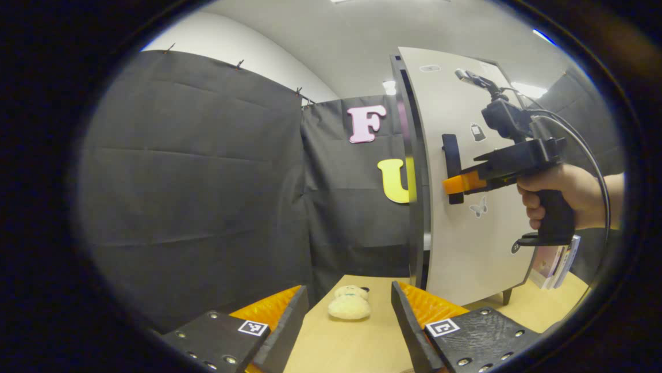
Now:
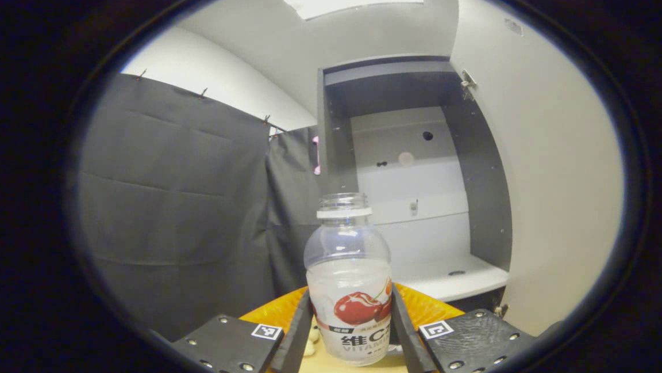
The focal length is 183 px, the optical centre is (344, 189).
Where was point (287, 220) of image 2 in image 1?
[326, 184]
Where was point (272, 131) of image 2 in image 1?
[304, 102]
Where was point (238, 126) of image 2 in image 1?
[273, 96]
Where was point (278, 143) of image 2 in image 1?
[311, 112]
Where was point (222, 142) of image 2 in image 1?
[260, 110]
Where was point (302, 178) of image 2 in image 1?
[338, 146]
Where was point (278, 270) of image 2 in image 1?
[315, 235]
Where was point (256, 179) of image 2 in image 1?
[293, 147]
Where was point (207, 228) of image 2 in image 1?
[248, 193]
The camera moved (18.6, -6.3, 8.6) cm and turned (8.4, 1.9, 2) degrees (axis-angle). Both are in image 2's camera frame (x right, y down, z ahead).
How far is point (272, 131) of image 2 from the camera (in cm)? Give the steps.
In image 1: (304, 102)
Lens distortion: too large to triangulate
Depth ≈ 142.2 cm
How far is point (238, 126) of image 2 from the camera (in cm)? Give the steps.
In image 1: (273, 96)
Lens distortion: too large to triangulate
Depth ≈ 105.0 cm
